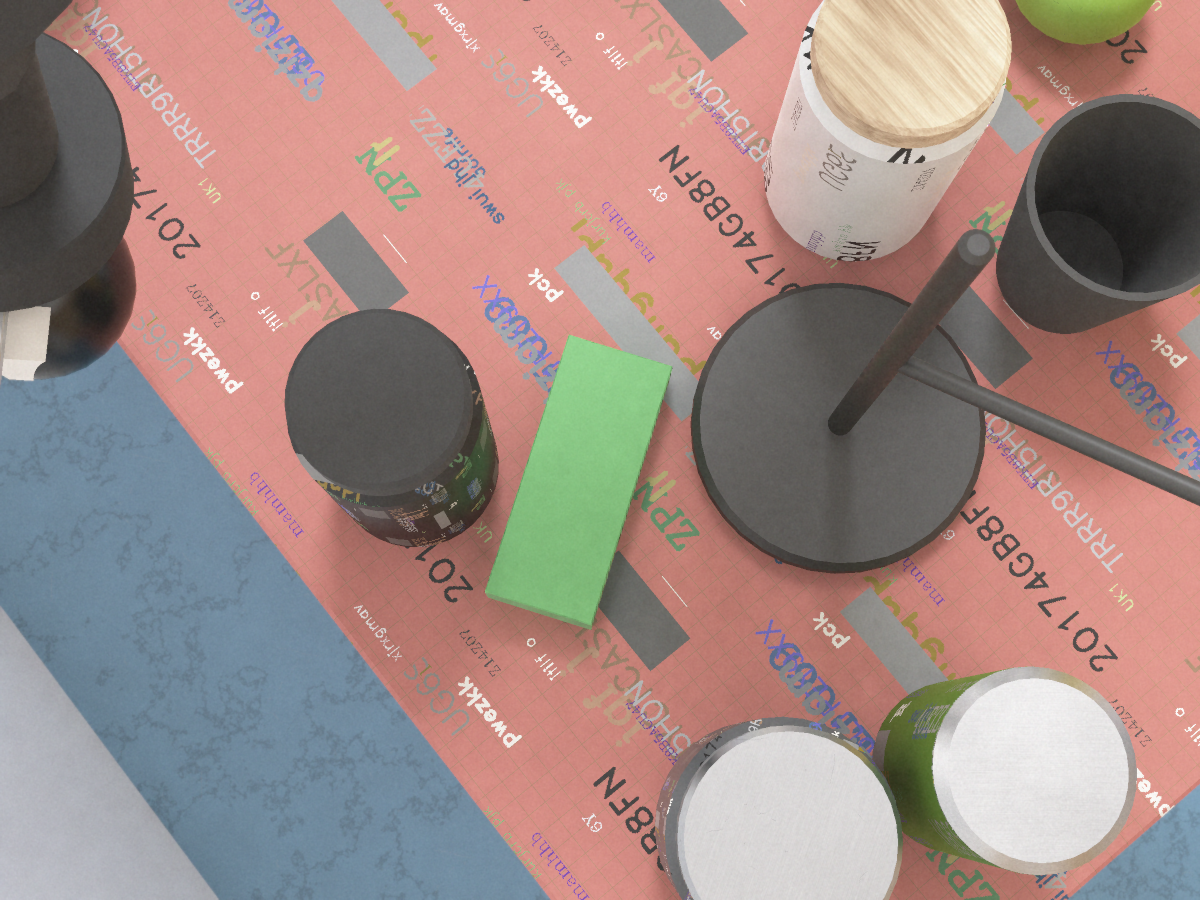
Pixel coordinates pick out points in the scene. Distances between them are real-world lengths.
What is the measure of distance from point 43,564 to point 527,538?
42.05 inches

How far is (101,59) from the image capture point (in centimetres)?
69.6

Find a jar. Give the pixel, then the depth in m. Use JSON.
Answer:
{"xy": [778, 816], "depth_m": 0.538}

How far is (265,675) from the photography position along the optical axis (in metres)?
1.558

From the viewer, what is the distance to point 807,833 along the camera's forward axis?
0.537 metres

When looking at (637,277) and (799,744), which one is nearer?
(799,744)

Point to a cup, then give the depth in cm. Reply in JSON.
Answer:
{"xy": [1105, 215], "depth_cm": 67.6}

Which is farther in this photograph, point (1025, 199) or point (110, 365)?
point (110, 365)

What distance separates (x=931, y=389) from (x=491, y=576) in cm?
19.1

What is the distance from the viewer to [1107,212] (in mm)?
673

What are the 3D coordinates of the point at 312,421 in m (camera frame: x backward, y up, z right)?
(-0.532, 0.009, -0.093)

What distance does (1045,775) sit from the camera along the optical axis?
526 millimetres

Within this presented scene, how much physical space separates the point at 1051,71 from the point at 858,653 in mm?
261

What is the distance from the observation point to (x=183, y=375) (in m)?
0.672

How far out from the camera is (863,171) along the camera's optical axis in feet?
1.899

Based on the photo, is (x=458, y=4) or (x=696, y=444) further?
(x=458, y=4)

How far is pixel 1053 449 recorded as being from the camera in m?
0.670

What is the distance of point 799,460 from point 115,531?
42.45 inches

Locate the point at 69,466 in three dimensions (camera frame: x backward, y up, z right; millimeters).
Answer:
(-1592, -16, -513)
